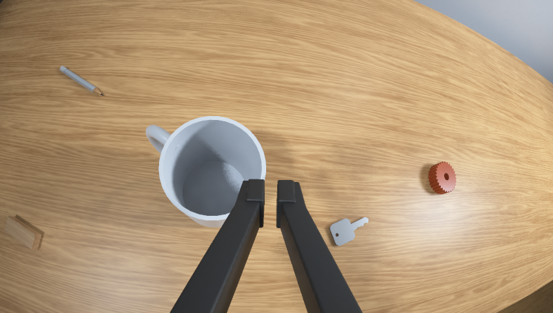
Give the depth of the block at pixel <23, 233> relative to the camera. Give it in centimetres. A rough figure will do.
20cm
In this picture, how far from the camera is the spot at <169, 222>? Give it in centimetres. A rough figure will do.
26cm
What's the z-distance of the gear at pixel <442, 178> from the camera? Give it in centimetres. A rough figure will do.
33cm
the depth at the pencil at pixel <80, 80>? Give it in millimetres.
275mm
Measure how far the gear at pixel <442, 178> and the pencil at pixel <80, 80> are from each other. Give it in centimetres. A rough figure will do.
50cm
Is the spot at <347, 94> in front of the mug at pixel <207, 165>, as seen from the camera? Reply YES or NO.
NO
